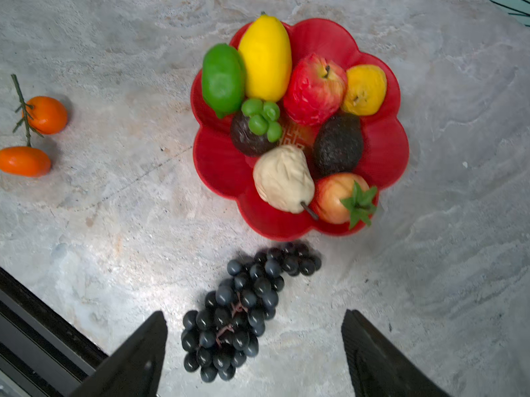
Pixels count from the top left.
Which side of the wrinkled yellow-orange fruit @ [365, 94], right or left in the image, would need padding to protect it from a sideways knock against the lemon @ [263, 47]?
left
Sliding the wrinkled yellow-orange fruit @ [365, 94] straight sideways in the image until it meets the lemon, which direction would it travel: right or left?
left
